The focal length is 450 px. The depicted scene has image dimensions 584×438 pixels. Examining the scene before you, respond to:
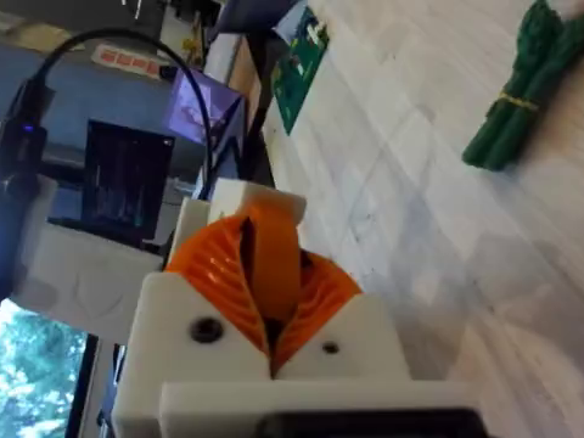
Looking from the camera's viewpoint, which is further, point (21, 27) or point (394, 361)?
point (21, 27)

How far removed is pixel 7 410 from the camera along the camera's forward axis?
347.2 cm

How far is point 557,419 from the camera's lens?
0.23 meters

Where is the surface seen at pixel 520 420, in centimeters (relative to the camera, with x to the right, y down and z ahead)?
(12.3, 10.9, 25.0)

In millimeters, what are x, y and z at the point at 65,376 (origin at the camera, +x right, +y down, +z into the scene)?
(-1911, 1329, 3655)

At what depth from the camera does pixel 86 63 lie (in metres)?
2.53

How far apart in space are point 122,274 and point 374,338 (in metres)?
0.19

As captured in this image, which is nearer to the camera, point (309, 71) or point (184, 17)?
point (309, 71)

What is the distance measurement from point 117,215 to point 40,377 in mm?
2516

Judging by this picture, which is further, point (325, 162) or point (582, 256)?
point (325, 162)

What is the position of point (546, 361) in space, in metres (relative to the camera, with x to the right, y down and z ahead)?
(0.133, 0.075, 0.242)

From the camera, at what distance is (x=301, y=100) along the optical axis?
671 millimetres

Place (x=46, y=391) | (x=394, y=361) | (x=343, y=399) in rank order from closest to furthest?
1. (x=343, y=399)
2. (x=394, y=361)
3. (x=46, y=391)

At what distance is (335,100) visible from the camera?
56.0 cm

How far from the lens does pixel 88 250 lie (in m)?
0.27

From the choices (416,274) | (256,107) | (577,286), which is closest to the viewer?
(577,286)

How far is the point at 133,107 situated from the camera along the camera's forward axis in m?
2.59

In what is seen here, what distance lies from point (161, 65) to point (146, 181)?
124.9 cm

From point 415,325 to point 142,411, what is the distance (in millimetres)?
263

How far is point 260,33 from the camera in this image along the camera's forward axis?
135.8 cm

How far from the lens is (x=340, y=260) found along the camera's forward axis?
0.47 metres

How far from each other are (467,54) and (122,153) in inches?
62.63
